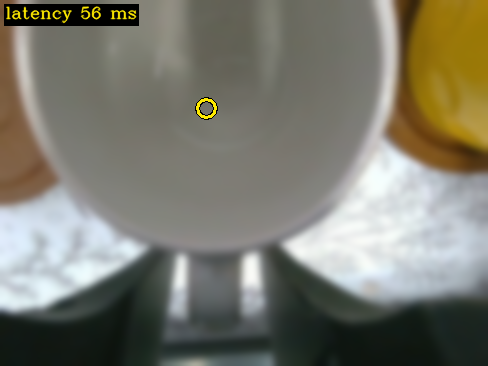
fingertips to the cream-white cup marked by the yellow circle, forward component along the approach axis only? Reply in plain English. Depth-wise, along the approach, the cream-white cup marked by the yellow circle lies in front of the fingers by 0.032 metres.
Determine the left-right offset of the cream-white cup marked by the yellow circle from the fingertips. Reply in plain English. The left/right displacement of the cream-white cup marked by the yellow circle relative to the tool tip is 0.003 metres to the left.
